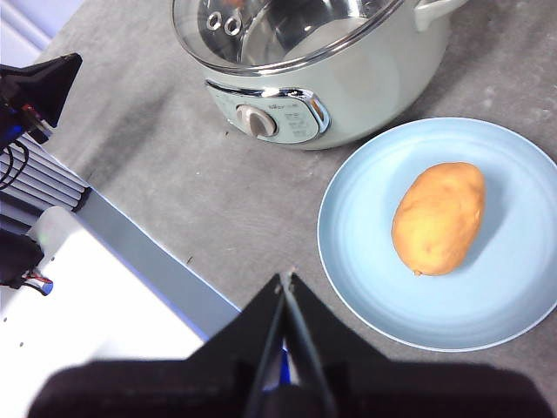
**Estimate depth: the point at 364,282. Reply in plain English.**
In this image, the depth of the point at 364,282 is roughly 0.344 metres.

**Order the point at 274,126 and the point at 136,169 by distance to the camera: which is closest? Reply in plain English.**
Of the point at 274,126 and the point at 136,169, the one in front from the camera's view is the point at 274,126.

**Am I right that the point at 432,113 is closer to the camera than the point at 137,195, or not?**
Yes.

